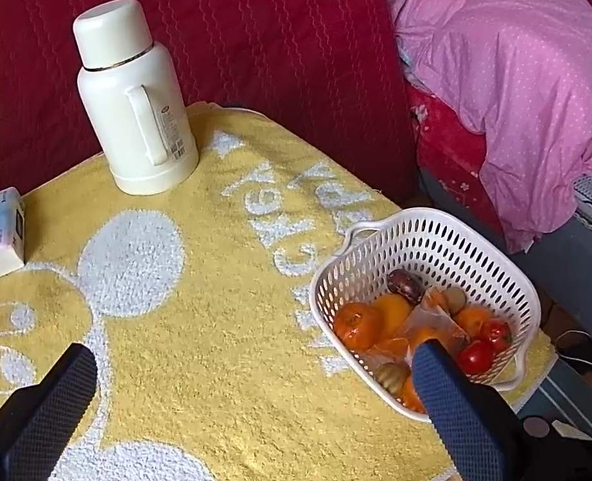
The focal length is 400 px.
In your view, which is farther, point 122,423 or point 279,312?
point 279,312

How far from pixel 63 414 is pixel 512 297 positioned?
0.341 m

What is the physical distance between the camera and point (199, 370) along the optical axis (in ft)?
1.112

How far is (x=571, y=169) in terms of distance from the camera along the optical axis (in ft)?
2.980

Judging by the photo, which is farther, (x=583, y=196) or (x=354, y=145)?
(x=354, y=145)

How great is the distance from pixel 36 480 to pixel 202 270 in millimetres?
352

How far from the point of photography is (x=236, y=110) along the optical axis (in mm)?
626

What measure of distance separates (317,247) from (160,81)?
0.864ft

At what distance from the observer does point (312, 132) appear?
1.146m

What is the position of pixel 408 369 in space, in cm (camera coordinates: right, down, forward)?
(8.7, 9.7, 28.0)

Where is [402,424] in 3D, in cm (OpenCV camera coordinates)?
(9.1, 15.1, 29.5)

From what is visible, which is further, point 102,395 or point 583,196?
point 583,196

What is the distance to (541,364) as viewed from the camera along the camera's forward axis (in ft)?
1.028

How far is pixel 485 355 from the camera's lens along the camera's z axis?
0.916 ft

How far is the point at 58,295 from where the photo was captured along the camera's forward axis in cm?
39.1

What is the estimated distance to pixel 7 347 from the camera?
342 mm

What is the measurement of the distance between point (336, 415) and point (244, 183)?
0.310 metres

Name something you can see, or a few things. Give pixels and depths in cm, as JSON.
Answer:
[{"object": "yellow towel", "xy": [194, 322], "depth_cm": 37.2}]
